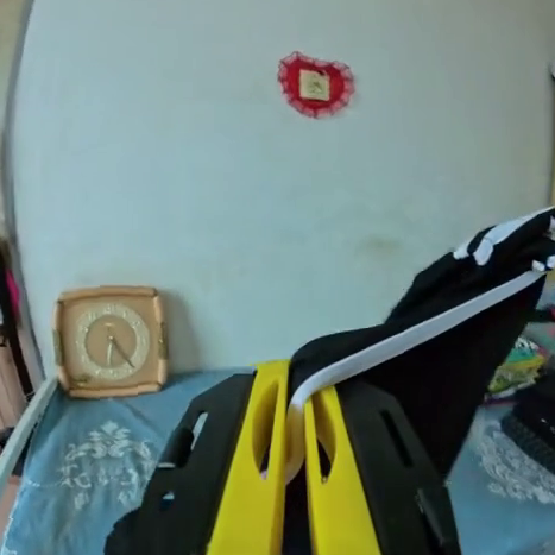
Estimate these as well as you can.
Operator: how far past the spot at (209, 517) is the spot at (477, 188), depth-wise
Give it in metres.
Robot: 1.27 metres
Operator: Work out whether the spot at (431, 196) or the spot at (357, 536) is the more distant one.
Robot: the spot at (431, 196)
Operator: Depth to the spot at (336, 155), please. Give it in metres.
Robot: 1.14 metres
Operator: Depth estimate for the spot at (465, 118), please. Give it in metres.
Robot: 1.24 metres
Operator: is the camera less than 0.5 metres away from the spot at (446, 169)
Robot: no
Operator: Calculate the distance from the spot at (209, 517) to the spot at (465, 118). Give it in metres.
Robot: 1.60 metres
Operator: Kindly provide the distance between the spot at (446, 169) and the spot at (357, 536). Give it in metres.
Robot: 1.47 metres
